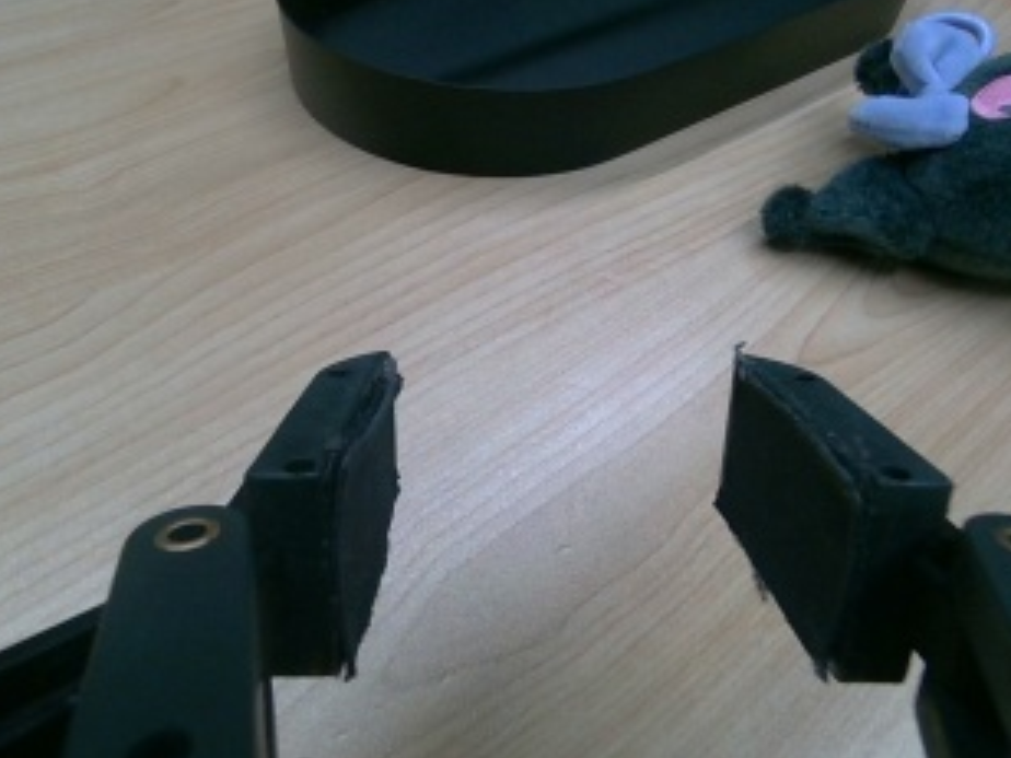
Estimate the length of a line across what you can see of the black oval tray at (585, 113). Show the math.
Physical span ≈ 19.4 cm
Edges: (290, 75), (802, 75)
Span in pixels = 802 − 290 = 512 px
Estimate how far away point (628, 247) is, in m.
0.212
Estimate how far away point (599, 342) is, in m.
0.187
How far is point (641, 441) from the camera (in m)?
0.167
